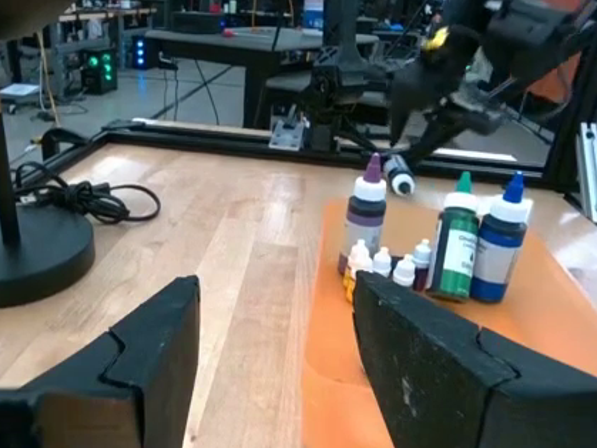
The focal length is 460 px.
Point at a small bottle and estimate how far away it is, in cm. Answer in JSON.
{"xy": [503, 227], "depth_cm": 38.5}
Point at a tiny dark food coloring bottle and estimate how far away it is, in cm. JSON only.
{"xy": [459, 226], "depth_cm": 39.9}
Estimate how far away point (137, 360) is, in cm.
6.5
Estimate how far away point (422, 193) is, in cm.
65.9
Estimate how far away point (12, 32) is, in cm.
33.6
